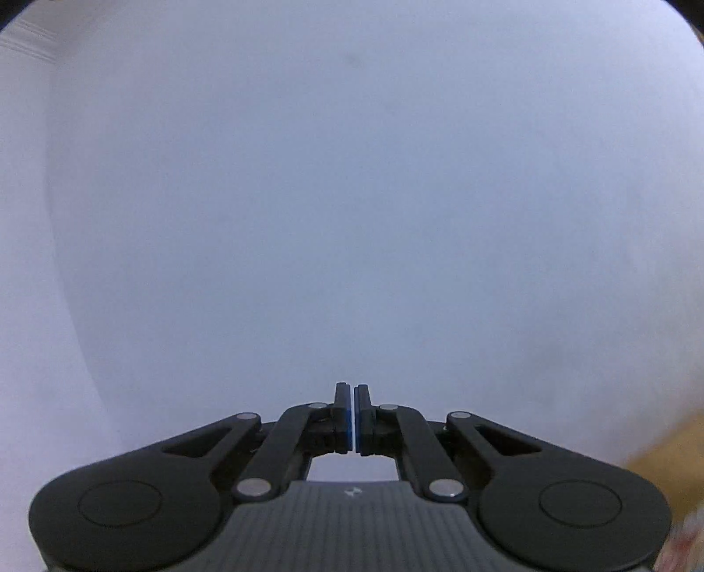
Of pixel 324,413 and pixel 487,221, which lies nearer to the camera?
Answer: For pixel 324,413 versus pixel 487,221, closer to the camera is pixel 324,413.
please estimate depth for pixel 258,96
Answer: From the viewpoint of this photo, pixel 258,96 is 28.9 centimetres away.
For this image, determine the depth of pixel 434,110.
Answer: The distance from the camera to pixel 434,110 is 30.2 centimetres.
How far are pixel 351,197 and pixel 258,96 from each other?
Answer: Going straight from pixel 351,197 to pixel 258,96 covers 15.6 centimetres.
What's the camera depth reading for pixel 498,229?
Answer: From where the picture was taken, pixel 498,229 is about 33.1 centimetres away.
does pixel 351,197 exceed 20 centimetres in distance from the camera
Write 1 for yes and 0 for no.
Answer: 1
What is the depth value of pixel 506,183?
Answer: Pixel 506,183 lies at roughly 32.1 centimetres from the camera.
